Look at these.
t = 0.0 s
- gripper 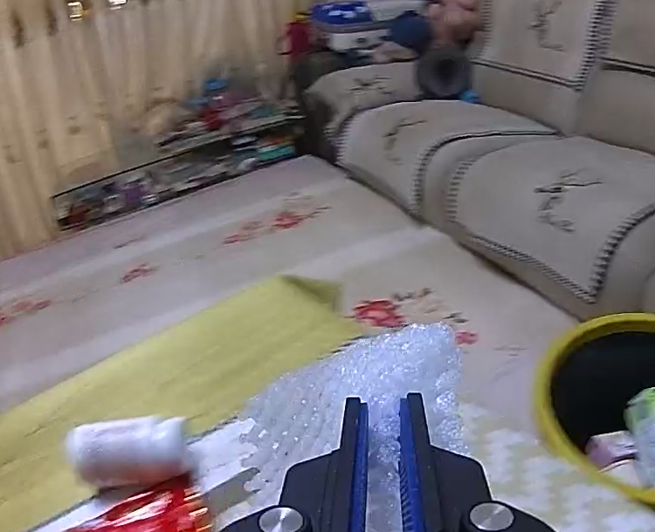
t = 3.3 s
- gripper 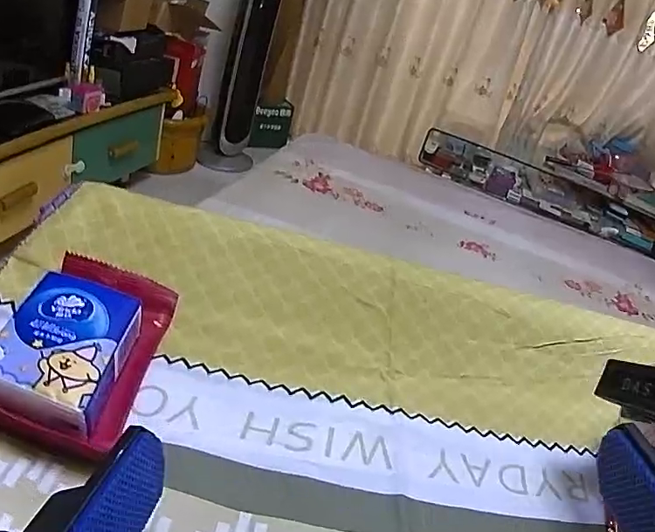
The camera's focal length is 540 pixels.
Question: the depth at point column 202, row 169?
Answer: Roughly 226 cm

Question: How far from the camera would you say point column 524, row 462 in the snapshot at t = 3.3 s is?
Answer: Roughly 24 cm

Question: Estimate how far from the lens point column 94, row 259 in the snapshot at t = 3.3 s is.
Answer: Roughly 28 cm

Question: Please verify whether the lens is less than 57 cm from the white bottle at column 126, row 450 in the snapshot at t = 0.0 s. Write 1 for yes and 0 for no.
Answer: 1

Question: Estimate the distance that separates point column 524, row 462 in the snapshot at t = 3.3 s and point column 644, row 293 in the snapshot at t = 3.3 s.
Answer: Roughly 196 cm

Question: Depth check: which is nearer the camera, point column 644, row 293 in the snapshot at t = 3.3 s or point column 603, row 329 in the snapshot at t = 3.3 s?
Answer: Point column 603, row 329 in the snapshot at t = 3.3 s

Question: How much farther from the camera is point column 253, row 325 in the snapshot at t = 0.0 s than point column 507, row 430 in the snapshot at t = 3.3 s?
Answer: 23 cm

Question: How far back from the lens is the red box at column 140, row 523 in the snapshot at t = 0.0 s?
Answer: Roughly 32 cm

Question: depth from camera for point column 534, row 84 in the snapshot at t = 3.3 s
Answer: Roughly 255 cm

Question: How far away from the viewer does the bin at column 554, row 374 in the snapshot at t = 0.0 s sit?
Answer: Roughly 46 cm

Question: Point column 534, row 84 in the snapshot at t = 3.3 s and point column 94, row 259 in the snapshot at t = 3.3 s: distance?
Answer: Roughly 274 cm

